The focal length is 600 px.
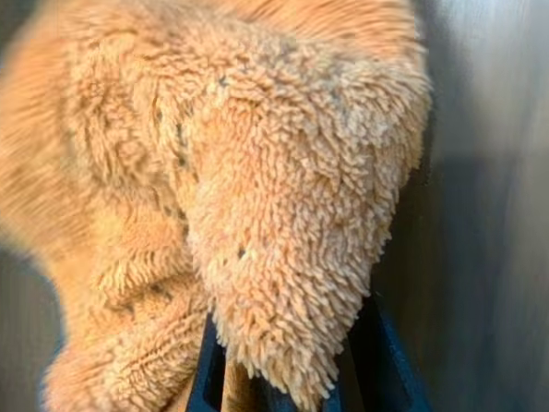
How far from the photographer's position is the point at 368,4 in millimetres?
127

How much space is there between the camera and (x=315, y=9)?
0.13 meters

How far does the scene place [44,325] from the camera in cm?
19.6

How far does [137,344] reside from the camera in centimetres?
14.3
